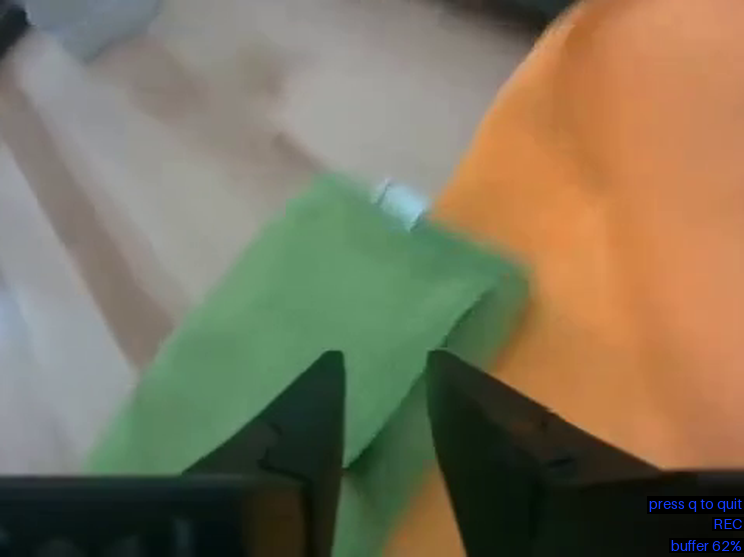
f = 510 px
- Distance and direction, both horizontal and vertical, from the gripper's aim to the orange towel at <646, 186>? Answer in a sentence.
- Adjust 0.079 m right and 0.031 m up.
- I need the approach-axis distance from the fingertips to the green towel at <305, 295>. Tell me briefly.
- Estimated 0.064 m.
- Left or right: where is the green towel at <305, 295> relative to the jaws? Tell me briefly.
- Hmm, left.
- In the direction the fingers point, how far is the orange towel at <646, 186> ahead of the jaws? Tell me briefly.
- Looks like 0.050 m.
